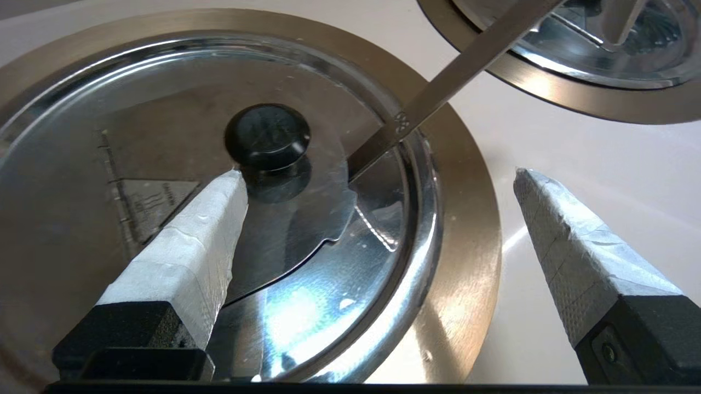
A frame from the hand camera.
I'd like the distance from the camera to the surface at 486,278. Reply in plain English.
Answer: The surface at 486,278 sits about 17.6 cm away.
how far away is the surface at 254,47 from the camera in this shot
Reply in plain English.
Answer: That's 24.5 cm.
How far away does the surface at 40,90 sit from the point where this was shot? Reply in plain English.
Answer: The depth is 20.6 cm.
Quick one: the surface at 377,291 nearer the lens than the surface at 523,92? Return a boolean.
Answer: True
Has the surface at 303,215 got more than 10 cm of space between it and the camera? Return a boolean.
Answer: True
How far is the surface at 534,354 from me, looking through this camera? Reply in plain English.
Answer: Approximately 16.8 cm.
